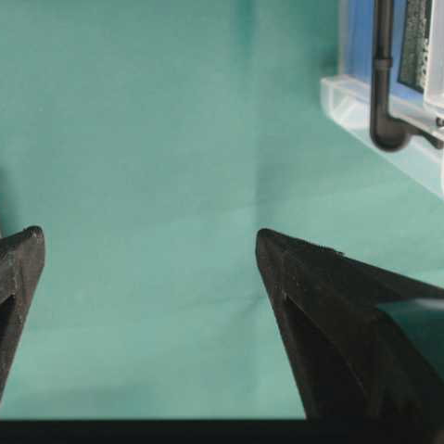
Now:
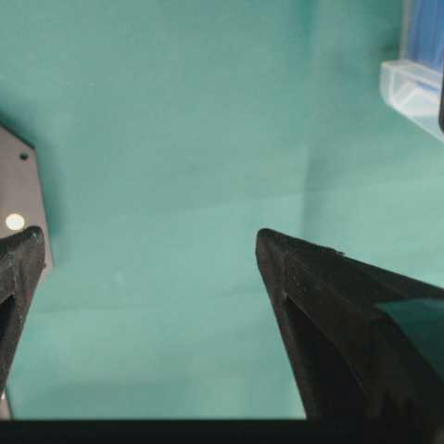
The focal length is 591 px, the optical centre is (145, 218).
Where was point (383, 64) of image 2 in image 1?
[322, 80]
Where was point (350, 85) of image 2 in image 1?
[293, 101]
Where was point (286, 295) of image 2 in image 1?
on the gripper
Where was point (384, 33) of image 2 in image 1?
[322, 50]
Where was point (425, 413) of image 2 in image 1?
on the gripper
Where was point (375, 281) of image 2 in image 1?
on the gripper
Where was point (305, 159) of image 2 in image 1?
[254, 174]
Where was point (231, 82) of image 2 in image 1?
[177, 102]
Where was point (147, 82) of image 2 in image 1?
[96, 105]
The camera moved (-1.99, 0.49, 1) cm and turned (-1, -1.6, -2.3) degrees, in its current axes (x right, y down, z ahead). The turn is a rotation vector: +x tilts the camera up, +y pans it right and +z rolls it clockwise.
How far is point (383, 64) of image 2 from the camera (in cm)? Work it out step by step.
Match in image 1: (322, 80)
Lens distortion: small
Without the rotation = (322, 80) rotated by (1, 1.6, 2.3) degrees = (347, 75)
Shift in x = 347 - 383 = -36 px
Pixels from centre = 347 - 145 = 202 px
Depth = (focal length × move right - pixels from centre × move ahead) / shift = (591 × (-1.99) - 202 × 1) / (-36) = (-1176.09 - 202) / (-36) = -1378.09 / (-36) = 38.3 cm
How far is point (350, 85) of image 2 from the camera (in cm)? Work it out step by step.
Match in image 1: (293, 101)
Lens distortion: small
Without the rotation = (293, 101) rotated by (1, 1.6, 2.3) degrees = (316, 96)
Shift in x = 316 - 350 = -34 px
Pixels from centre = 316 - 145 = 171 px
Depth = (focal length × move right - pixels from centre × move ahead) / shift = (591 × (-1.99) - 171 × 1) / (-34) = (-1176.09 - 171) / (-34) = -1347.09 / (-34) = 39.6 cm
